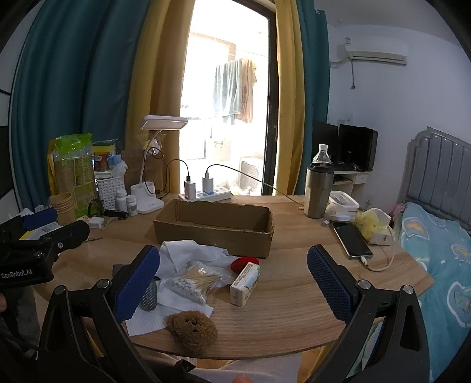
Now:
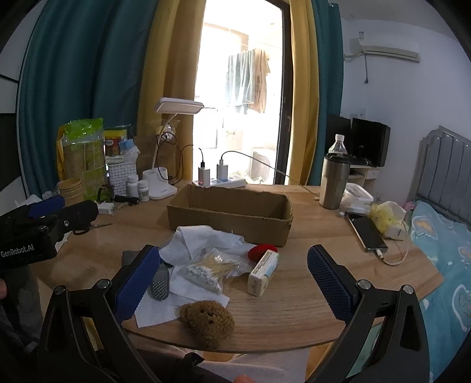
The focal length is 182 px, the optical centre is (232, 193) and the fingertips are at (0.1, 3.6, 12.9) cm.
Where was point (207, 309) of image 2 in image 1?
[191, 318]
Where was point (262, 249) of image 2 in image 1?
[244, 262]
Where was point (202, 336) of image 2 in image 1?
[187, 343]
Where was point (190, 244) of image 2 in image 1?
[175, 258]
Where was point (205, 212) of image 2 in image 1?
[190, 227]
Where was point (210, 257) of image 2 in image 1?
[194, 270]
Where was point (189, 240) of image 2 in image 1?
[174, 254]
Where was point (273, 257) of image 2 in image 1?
[254, 269]
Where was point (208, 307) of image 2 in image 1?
[192, 317]
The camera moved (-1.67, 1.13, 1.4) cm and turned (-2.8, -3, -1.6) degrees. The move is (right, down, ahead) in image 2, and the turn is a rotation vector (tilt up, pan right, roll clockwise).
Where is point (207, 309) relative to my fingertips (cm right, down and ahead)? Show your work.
Match in image 1: (191, 318)
Lens distortion: too large to triangulate
Depth ≈ 19.3 cm
Right of the camera ≈ -3.2 cm
Down from the camera ≈ 14.5 cm
From the fingertips = (right, down, depth) - fingertips = (-3.2, 14.5, 19.3) - (0.1, 3.6, 12.9) = (-3.3, 10.9, 6.4) cm
Between the fingers? no
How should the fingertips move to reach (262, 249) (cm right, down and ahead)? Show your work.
Match in image 1: (244, 262)
Lens distortion: too large to triangulate
Depth ≈ 29.2 cm
Right of the camera ≈ 5.1 cm
Down from the camera ≈ 9.5 cm
From the fingertips = (right, down, depth) - fingertips = (5.1, 9.5, 29.2) - (0.1, 3.6, 12.9) = (5.0, 5.9, 16.3) cm
Between the fingers? no
